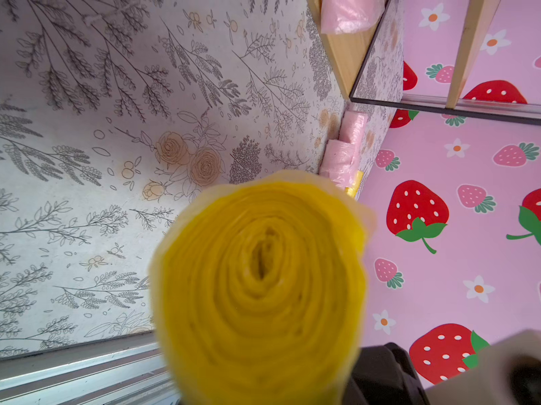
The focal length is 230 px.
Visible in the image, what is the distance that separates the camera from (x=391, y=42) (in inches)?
20.60

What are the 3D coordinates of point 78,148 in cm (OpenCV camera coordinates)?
(-12.7, -3.3, 15.5)

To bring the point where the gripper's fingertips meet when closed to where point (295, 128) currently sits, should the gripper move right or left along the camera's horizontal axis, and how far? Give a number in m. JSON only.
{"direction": "right", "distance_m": 0.034}

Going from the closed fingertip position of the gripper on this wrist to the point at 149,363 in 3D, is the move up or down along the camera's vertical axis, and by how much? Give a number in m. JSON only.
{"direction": "down", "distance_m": 0.120}

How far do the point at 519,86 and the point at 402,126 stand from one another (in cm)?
27.1

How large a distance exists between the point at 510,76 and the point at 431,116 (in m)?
0.188

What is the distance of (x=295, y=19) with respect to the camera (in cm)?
27.1

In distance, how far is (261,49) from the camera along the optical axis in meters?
0.245

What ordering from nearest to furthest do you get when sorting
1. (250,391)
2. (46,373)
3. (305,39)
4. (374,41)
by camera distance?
(250,391) → (46,373) → (305,39) → (374,41)

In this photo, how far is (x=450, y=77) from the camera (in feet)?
2.045

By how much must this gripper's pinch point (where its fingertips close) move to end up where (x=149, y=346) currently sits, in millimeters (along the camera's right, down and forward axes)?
(-136, 97, 157)

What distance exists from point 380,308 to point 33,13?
2.639 feet

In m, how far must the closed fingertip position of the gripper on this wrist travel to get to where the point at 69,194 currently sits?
0.164

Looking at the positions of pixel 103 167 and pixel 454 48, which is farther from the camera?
pixel 454 48

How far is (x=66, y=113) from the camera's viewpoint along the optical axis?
0.146 meters

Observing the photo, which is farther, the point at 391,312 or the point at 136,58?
the point at 391,312

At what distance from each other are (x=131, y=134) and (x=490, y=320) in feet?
2.683

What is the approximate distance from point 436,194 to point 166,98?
75.3cm

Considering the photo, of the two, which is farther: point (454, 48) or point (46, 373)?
point (454, 48)

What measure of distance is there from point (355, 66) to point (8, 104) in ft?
1.420

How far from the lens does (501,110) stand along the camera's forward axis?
619mm

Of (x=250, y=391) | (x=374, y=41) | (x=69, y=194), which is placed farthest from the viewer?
(x=374, y=41)

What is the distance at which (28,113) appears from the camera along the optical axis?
0.133 metres

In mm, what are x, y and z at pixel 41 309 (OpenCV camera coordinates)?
(-166, 72, 165)

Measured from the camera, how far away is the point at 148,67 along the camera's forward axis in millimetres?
172

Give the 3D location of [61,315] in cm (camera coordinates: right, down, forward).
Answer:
(-16.1, 8.2, 17.6)

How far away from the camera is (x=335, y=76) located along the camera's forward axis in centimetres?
37.6
